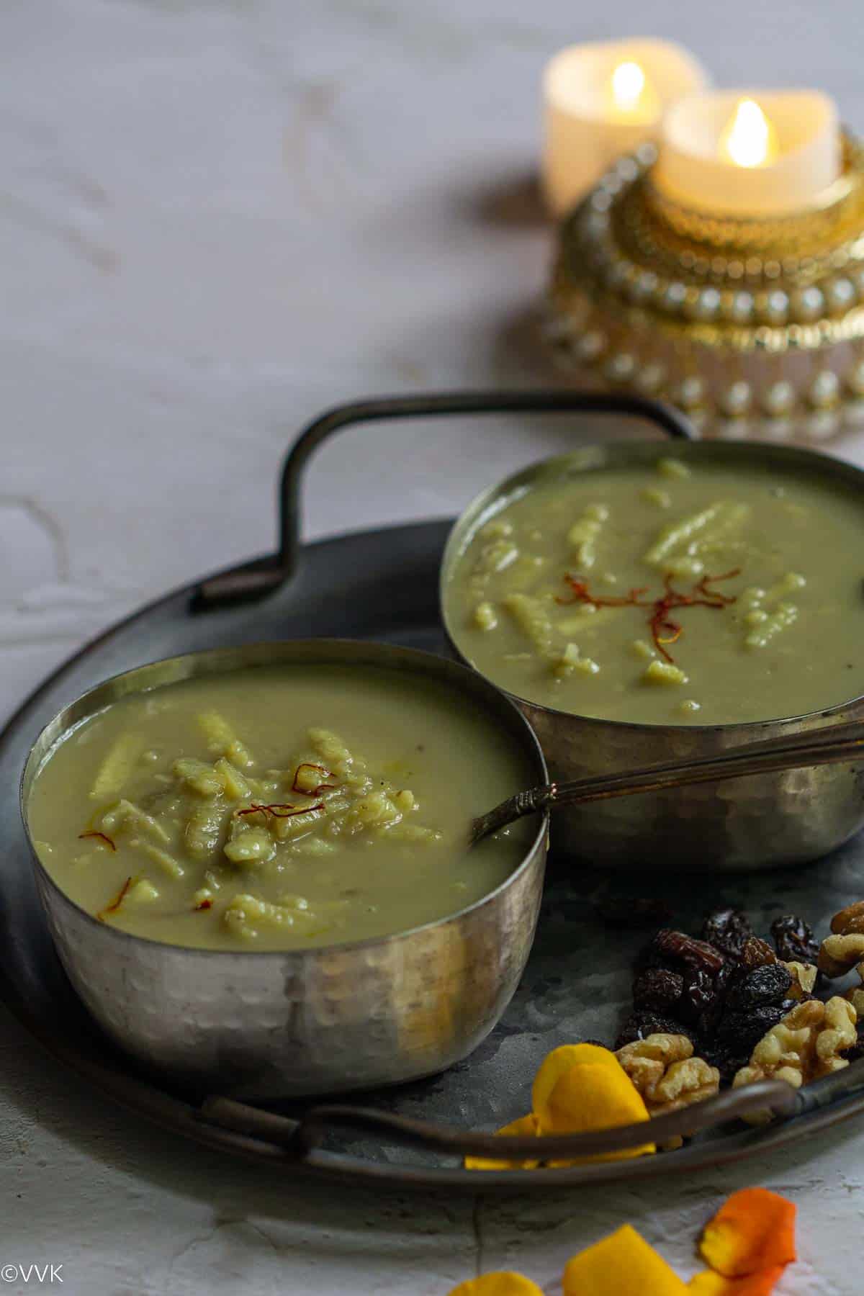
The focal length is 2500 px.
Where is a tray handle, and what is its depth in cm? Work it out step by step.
Location: (515, 1146)
Edges: (204, 1120), (862, 1078)
Apparent size = √((862 - 204)² + (1120 - 1078)²) = 659 px
Real size ≈ 12.7 cm
Depth = focal length · real size / apparent size = 2500 · 12.7 / 659 = 48.2 cm
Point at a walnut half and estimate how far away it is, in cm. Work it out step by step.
Location: (669, 1075)
Edges: (633, 1042), (698, 1101)
Apparent size = √((698 - 633)² + (1101 - 1042)²) = 88 px
Real size ≈ 1.8 cm
Depth = focal length · real size / apparent size = 2500 · 1.8 / 88 = 51.1 cm
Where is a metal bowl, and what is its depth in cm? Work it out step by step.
Location: (316, 985)
Edges: (64, 962), (534, 919)
Apparent size = √((534 - 64)² + (962 - 919)²) = 472 px
Real size ≈ 9.5 cm
Depth = focal length · real size / apparent size = 2500 · 9.5 / 472 = 50.3 cm
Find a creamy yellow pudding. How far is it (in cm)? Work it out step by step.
Location: (276, 809)
Edges: (32, 821), (528, 782)
Apparent size = √((528 - 32)² + (821 - 782)²) = 498 px
Real size ≈ 10.7 cm
Depth = focal length · real size / apparent size = 2500 · 10.7 / 498 = 53.7 cm
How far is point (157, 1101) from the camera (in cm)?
50.9
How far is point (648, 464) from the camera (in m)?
0.67
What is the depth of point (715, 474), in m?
0.66
